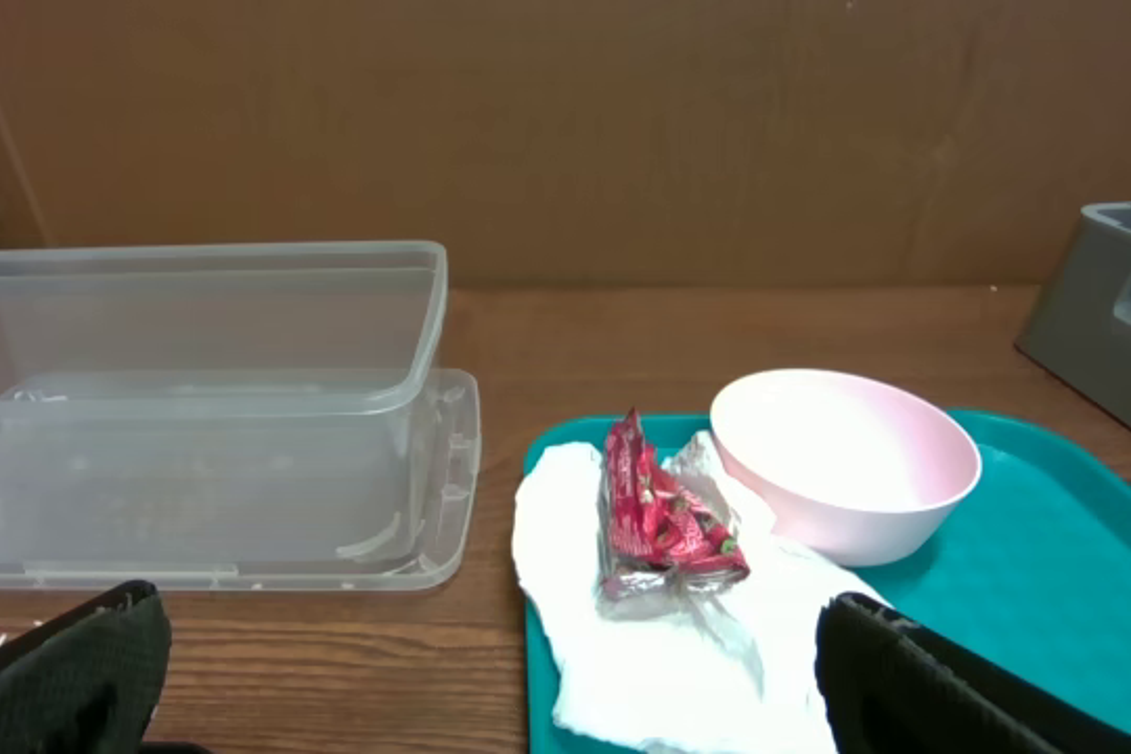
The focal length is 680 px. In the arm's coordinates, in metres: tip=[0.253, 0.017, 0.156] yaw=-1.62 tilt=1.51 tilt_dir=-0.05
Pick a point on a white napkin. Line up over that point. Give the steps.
White napkin: at (692, 679)
Going straight down, the gripper lands: below the image
Offset right in the image ~ 0.072 m
Offset up in the image ~ 0.100 m
Image right, in the arm's axes = (cos(yaw), sin(yaw)) = (cos(-1.62), sin(-1.62)) = (-0.049, -0.999)
Image up, in the arm's axes = (-sin(yaw), cos(yaw)) = (0.999, -0.049)
Move = offset right * image right + offset up * image up = 0.072 * (-0.049, -0.999) + 0.100 * (0.999, -0.049) = (0.096, -0.077) m
Target = tip + move = (0.253, 0.017) + (0.096, -0.077) = (0.349, -0.060) m
Distance to move = sqrt(0.096**2 + (-0.077)**2) = 0.123 m
Lined up before the move (within 0.02 m)? 0.123 >= 0.02, so no
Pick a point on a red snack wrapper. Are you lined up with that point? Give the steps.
Red snack wrapper: at (669, 545)
Going straight down, the gripper lands: below the image
Offset right in the image ~ 0.074 m
Offset up in the image ~ 0.158 m
Image right, in the arm's axes = (cos(yaw), sin(yaw)) = (cos(-1.62), sin(-1.62)) = (-0.049, -0.999)
Image up, in the arm's axes = (-sin(yaw), cos(yaw)) = (0.999, -0.049)
Move = offset right * image right + offset up * image up = 0.074 * (-0.049, -0.999) + 0.158 * (0.999, -0.049) = (0.154, -0.082) m
Target = tip + move = (0.253, 0.017) + (0.154, -0.082) = (0.407, -0.065) m
Distance to move = sqrt(0.154**2 + (-0.082)**2) = 0.174 m
Lined up (within 0.02 m)? 0.174 >= 0.02, so no
